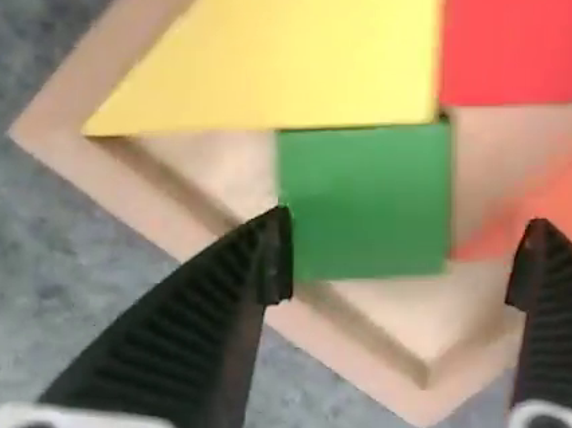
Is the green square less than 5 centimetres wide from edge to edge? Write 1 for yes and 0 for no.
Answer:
1
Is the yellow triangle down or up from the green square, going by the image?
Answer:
up
